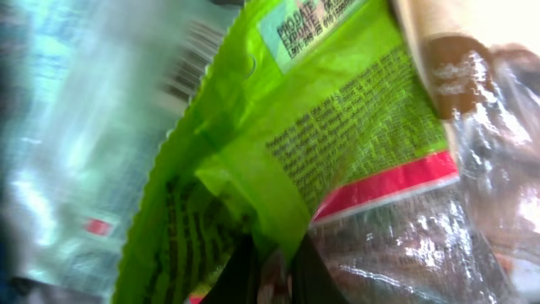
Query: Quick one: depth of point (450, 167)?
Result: Estimated at 13.2 cm.
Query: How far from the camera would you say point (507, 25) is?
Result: I'd say 13.2 cm.
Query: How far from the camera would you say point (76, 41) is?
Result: About 10.8 cm from the camera.
